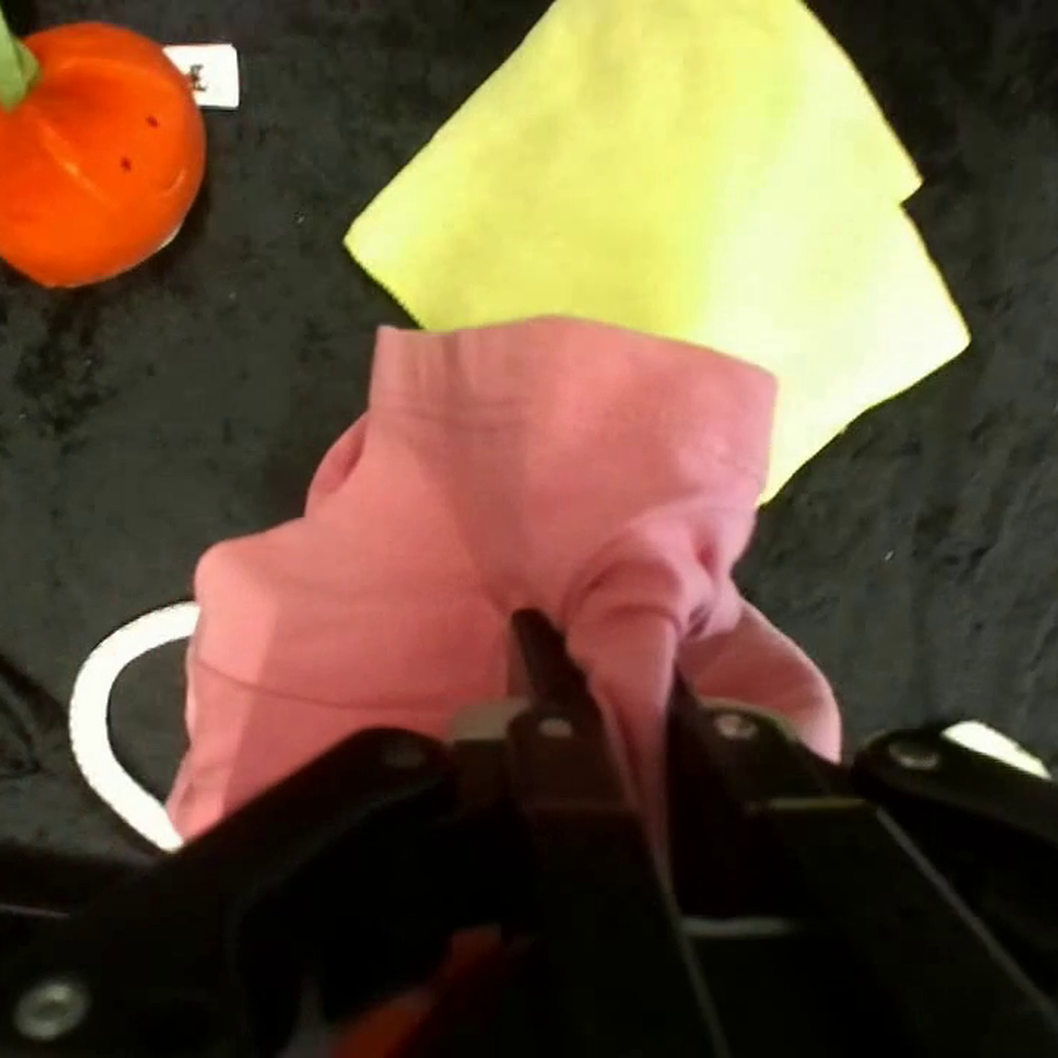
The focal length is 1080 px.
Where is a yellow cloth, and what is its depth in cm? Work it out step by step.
Location: (654, 188)
Edge pixels: (504, 65), (873, 403)
Size in the image = √((873 - 504)² + (403 - 65)²) = 500 px
True size ≈ 19.7 cm
Distance = focal length × true size / size in the image = 1080 × 19.7 / 500 = 42.6 cm
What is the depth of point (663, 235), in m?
0.400
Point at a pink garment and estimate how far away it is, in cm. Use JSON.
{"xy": [537, 482], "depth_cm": 16.9}
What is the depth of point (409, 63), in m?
0.388
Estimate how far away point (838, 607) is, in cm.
46.2
